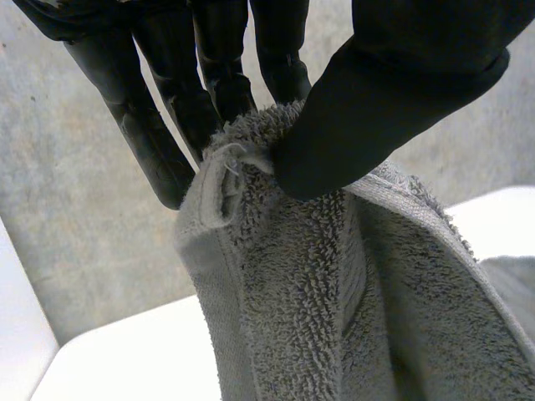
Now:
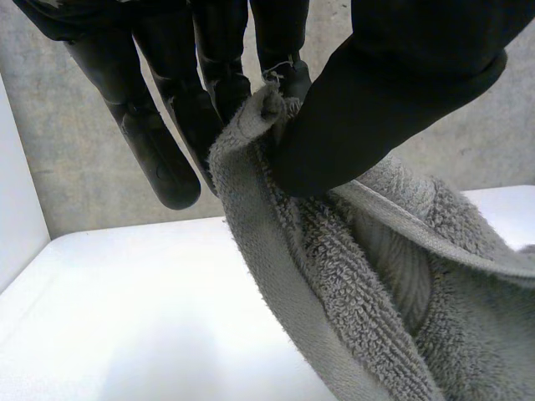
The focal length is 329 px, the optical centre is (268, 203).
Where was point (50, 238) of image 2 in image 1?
[59, 345]
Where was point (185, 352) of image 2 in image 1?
out of view
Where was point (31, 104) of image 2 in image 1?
[23, 218]
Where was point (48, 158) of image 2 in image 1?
[46, 265]
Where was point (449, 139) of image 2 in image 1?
[425, 162]
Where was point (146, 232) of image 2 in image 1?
[155, 317]
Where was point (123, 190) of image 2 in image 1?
[125, 280]
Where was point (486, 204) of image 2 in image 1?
[477, 215]
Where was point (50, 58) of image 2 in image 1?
[37, 171]
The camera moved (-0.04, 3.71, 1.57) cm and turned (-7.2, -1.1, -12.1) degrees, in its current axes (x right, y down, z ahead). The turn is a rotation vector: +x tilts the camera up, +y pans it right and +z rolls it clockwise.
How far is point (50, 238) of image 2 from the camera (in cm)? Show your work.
In image 1: (59, 345)
Lens distortion: small
Without the rotation = (59, 345) rotated by (7.2, 1.1, 12.1) degrees = (55, 254)
Shift in y = 254 - 238 = 16 px
Pixels from centre = 254 - 203 = 51 px
Depth = (focal length · move down - pixels from centre · move ahead) / shift = (329 · 3.71 - 51 · 1.57) / 16 = (1220.59 - 80.07) / 16 = 1140.52 / 16 = 71.3 cm
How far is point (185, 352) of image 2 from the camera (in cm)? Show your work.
In image 1: out of view, so can't triangulate
Depth by eye ≈ 37.5 cm
